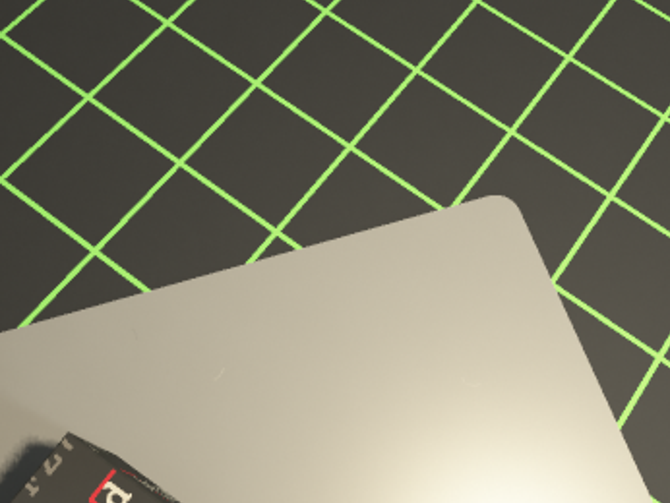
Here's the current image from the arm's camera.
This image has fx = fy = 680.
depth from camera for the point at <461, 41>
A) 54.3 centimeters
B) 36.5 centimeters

B) 36.5 centimeters

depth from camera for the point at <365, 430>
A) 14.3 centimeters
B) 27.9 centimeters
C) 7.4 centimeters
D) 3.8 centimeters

B) 27.9 centimeters

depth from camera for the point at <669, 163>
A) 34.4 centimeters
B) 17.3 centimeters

A) 34.4 centimeters

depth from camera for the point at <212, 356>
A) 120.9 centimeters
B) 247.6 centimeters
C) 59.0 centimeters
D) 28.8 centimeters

D) 28.8 centimeters

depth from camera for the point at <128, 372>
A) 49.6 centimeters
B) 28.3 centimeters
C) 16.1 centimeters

B) 28.3 centimeters

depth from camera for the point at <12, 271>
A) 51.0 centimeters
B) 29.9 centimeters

B) 29.9 centimeters

